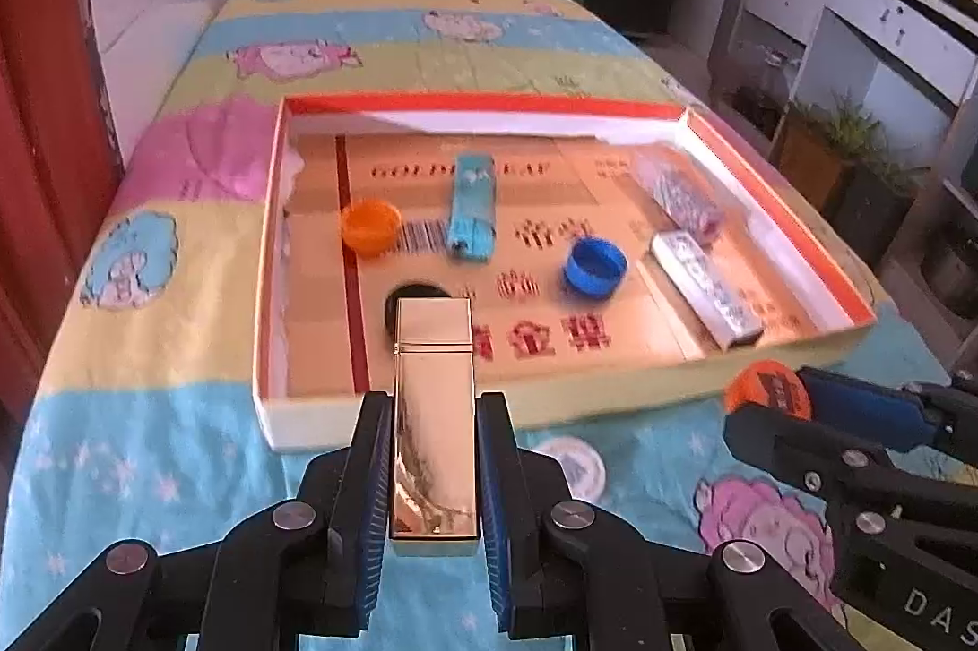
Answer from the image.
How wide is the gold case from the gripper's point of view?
1.7 cm
